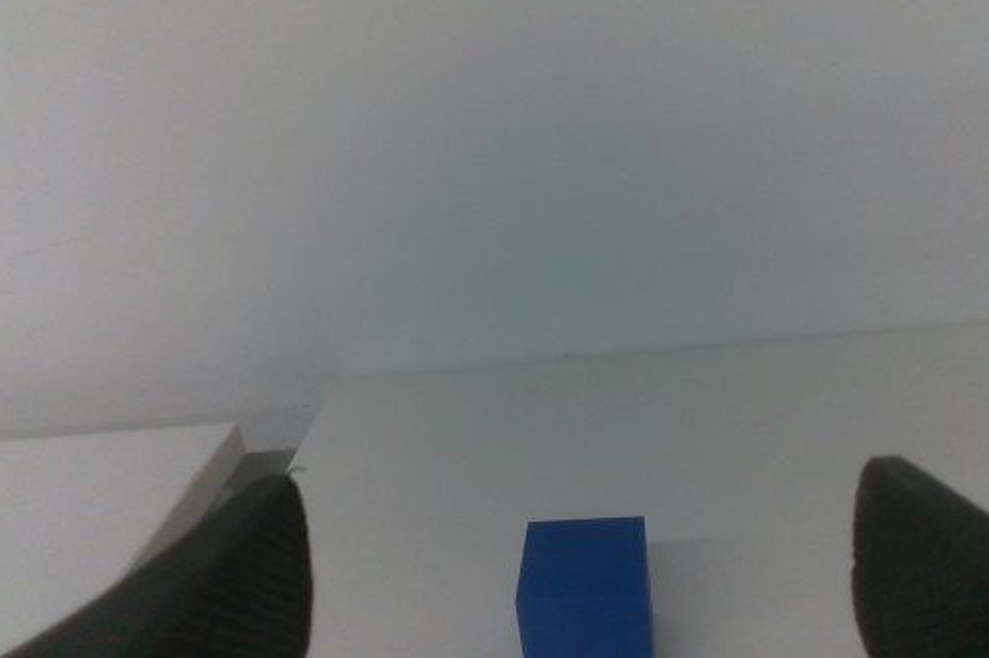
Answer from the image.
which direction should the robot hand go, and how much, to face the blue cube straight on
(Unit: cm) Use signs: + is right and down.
[+0.9, +15.5]
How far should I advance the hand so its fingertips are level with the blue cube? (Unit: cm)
17.3
